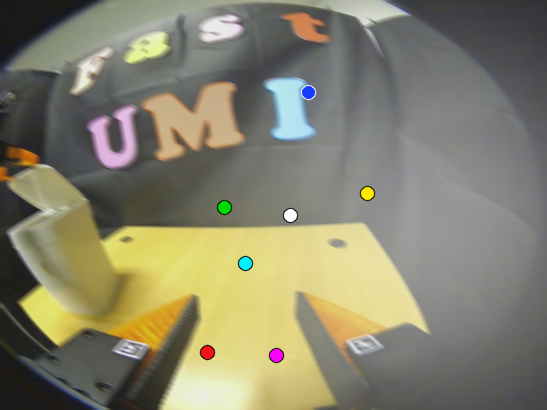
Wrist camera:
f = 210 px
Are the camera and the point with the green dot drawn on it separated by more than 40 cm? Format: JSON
{"answer": true}
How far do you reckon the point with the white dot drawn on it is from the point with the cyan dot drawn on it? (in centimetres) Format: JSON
{"answer_cm": 37.1}
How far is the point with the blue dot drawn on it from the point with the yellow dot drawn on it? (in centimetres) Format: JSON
{"answer_cm": 52.8}
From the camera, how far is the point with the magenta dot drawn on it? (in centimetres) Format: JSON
{"answer_cm": 24.9}
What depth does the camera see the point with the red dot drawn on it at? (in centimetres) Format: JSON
{"answer_cm": 24.6}
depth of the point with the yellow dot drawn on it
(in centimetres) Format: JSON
{"answer_cm": 82.9}
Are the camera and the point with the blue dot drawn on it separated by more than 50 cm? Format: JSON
{"answer": true}
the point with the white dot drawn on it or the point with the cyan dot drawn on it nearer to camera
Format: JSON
{"answer": "point with the cyan dot drawn on it"}
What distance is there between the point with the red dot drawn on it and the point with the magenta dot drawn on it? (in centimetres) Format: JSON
{"answer_cm": 11.9}
